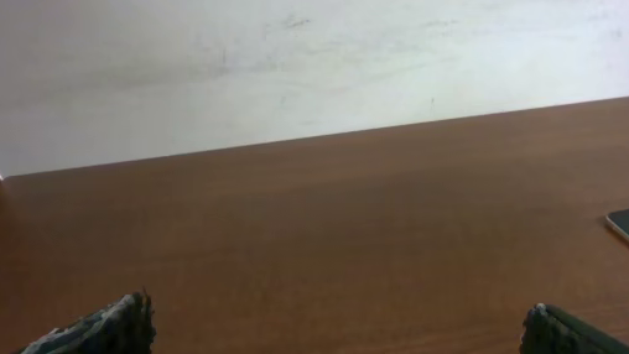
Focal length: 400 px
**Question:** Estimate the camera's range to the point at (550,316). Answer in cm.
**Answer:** Roughly 8.6 cm.

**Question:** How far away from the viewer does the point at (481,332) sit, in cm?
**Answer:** Roughly 27.6 cm.

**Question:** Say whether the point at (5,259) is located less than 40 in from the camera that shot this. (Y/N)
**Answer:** Y.

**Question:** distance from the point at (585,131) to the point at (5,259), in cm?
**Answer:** Roughly 71.8 cm.

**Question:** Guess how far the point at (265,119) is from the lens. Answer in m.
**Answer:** Roughly 0.616 m.

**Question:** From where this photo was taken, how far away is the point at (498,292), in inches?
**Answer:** Roughly 11.9 in.

